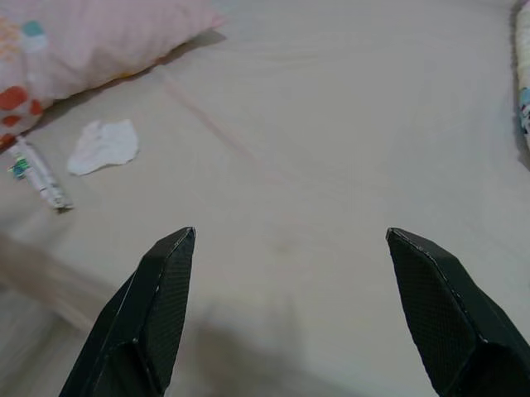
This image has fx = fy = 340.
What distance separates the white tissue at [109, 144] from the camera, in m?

0.490 m

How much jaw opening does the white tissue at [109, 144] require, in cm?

8.8 cm

